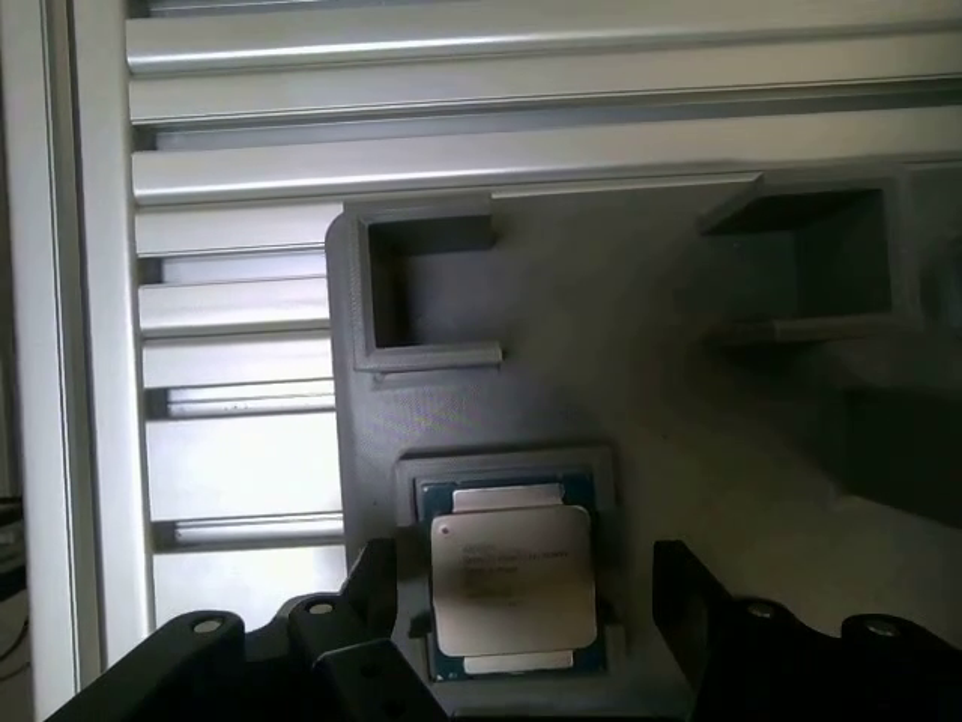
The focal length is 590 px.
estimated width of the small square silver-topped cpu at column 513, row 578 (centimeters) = 4
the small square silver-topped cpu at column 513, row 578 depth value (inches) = 6
